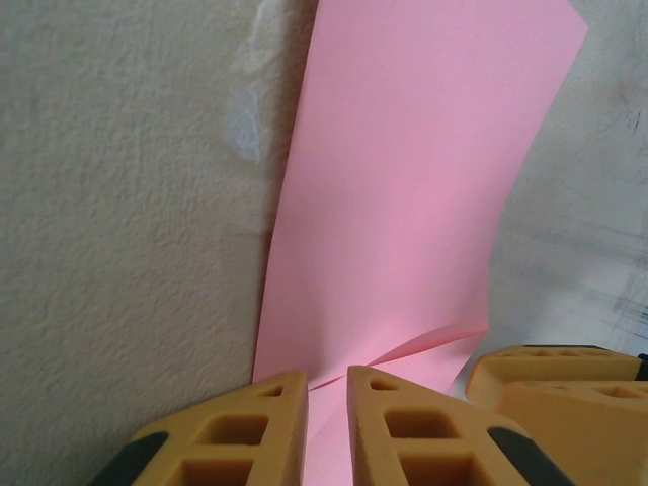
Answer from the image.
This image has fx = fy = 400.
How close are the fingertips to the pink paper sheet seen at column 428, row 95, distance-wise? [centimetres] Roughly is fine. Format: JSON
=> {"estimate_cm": 7}
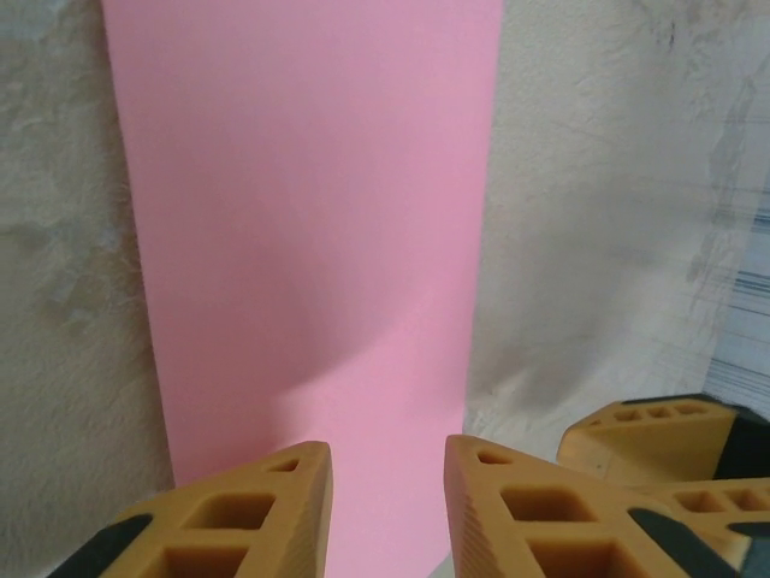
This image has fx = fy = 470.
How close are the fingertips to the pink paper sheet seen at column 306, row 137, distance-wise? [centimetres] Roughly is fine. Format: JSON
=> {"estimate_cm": 7}
